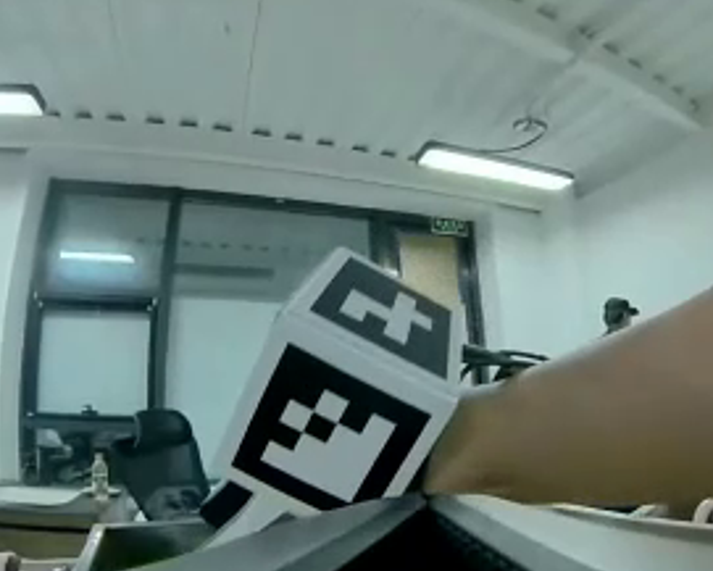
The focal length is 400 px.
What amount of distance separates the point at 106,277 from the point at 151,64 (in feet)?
4.868

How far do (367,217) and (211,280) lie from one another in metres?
1.391

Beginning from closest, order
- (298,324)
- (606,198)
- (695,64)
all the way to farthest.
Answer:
(298,324) < (695,64) < (606,198)

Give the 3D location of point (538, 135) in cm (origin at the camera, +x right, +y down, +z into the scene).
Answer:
(137.8, -119.3, 276.8)

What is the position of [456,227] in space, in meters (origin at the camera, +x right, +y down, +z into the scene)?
(0.939, -0.559, 3.660)

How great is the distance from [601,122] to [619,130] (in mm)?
217

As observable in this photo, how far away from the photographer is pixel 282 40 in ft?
6.651

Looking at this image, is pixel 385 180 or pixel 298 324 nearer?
pixel 298 324

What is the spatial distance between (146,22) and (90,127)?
1.030 meters

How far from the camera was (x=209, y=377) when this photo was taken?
280.1 cm

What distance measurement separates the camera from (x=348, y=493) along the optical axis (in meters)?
0.125

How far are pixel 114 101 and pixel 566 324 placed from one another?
13.233ft

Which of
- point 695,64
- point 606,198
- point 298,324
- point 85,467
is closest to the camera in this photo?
point 298,324

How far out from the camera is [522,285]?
11.270 ft

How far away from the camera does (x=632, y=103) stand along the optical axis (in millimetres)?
2260

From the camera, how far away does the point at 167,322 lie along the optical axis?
9.167 ft

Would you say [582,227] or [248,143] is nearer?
[248,143]

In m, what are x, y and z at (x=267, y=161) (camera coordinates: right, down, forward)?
(-0.659, -0.890, 2.841)

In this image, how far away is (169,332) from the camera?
9.167 feet

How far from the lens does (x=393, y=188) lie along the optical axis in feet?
10.574

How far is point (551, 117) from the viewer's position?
8.347 ft

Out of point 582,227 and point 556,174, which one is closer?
point 556,174

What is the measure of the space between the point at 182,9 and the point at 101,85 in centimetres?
87.5
